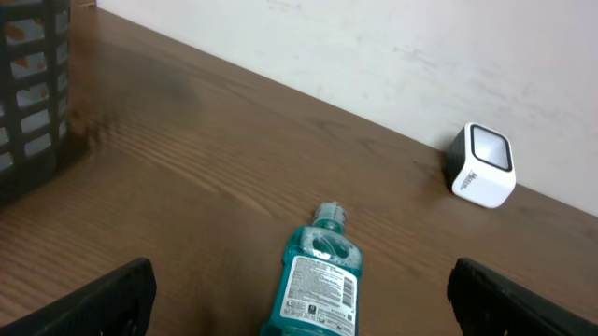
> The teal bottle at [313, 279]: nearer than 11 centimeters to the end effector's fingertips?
no
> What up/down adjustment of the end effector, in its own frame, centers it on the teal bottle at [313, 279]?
down: 11.0 centimeters
